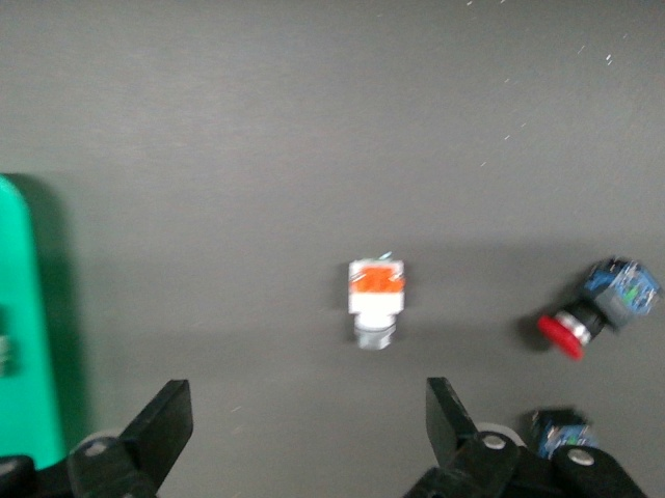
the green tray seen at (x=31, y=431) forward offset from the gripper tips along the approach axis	179 mm
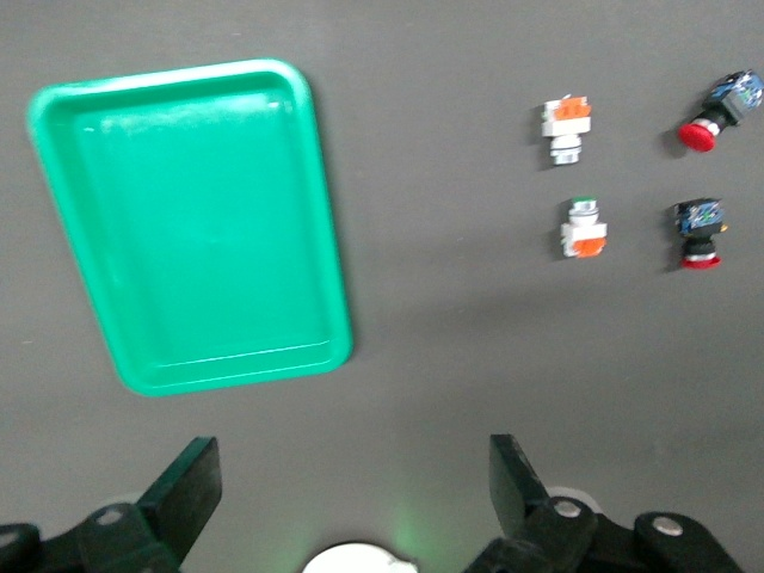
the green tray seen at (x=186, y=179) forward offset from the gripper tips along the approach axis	331 mm
